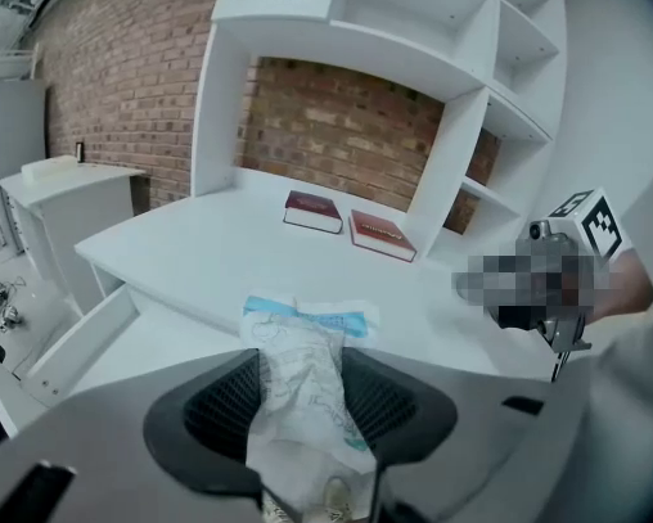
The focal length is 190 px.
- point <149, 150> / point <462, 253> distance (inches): 60
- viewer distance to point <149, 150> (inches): 26
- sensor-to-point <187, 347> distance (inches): 12
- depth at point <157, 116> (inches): 23
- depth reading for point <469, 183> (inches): 17
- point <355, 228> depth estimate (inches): 20
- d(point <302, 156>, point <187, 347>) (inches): 29
